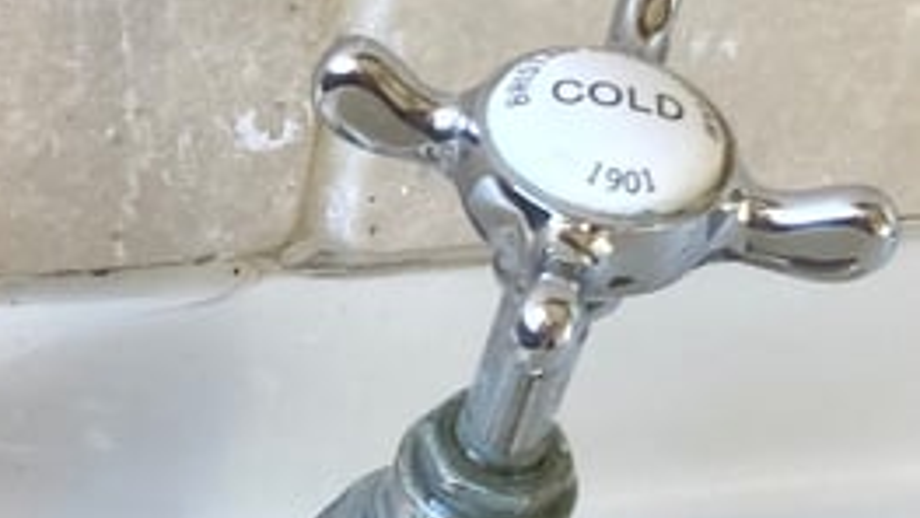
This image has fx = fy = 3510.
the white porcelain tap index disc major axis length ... 3.2 centimetres.
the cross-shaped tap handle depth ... 44.6 centimetres.
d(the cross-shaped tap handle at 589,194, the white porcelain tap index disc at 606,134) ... 0.9 centimetres.
